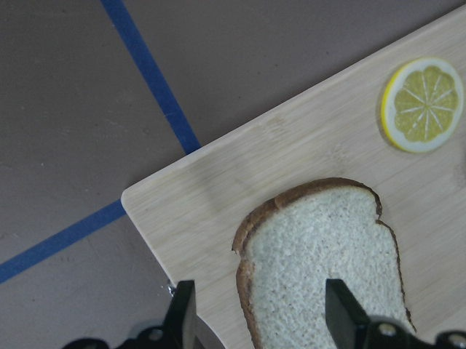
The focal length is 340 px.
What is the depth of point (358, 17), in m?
0.206
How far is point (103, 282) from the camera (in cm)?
20.4
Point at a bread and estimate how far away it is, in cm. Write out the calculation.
Location: (319, 232)
Edges: (237, 285), (397, 246)
Size in pixels = sqrt((397 - 237)^2 + (285 - 246)^2) = 165 px
True size: about 10.2 cm
Depth = focal length * true size / size in pixels = 340 * 10.2 / 165 = 21.0 cm
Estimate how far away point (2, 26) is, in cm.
16.7
